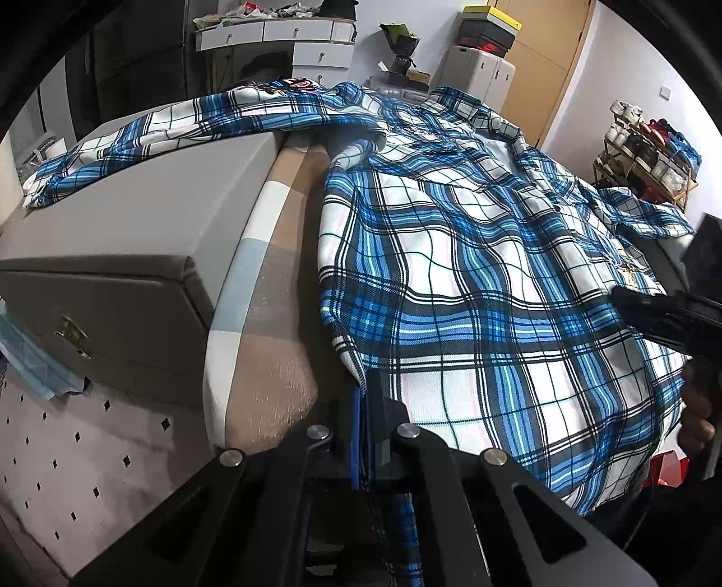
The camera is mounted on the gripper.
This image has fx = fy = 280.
Query: Which one is farther, camera-wise: point (364, 92) or the shirt @ (474, 271)?
Result: Point (364, 92) sits farther back.
Query: Say which is more distant from the camera: point (417, 231) or point (529, 398).
Result: It's point (417, 231).
Query: I need to know: is point (586, 204) over 60 centimetres from the camera?
Result: no
